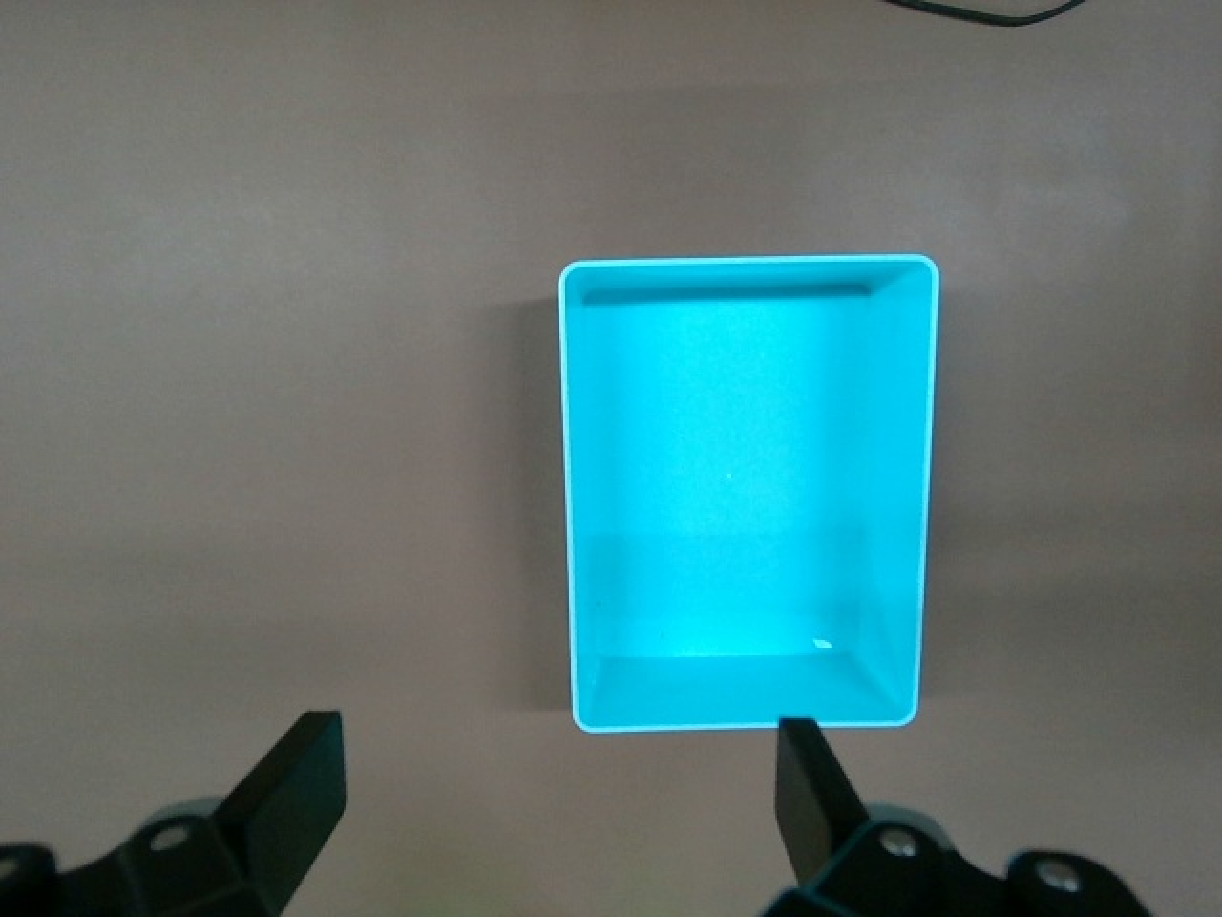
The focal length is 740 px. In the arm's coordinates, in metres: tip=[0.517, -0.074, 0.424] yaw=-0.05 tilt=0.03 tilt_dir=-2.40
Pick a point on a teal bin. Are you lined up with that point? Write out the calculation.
Teal bin: at (749, 396)
Spot straight below the gripper: (607, 465)
Gap right in the image: about 0.110 m
Gap up in the image: about 0.052 m
Image right, in the arm's axes = (cos(yaw), sin(yaw)) = (cos(-0.05), sin(-0.05)) = (0.999, -0.050)
Image up, in the arm's axes = (-sin(yaw), cos(yaw)) = (0.050, 0.999)
Move = gap right * image right + gap up * image up = 0.110 * (0.999, -0.050) + 0.052 * (0.050, 0.999) = (0.112, 0.046) m
New position = tip + move = (0.517, -0.074) + (0.112, 0.046) = (0.629, -0.028) m
Length of the move = sqrt(0.112^2 + 0.046^2) = 0.121 m
Lined up (within 0.02 m)? 0.121 >= 0.02, so no
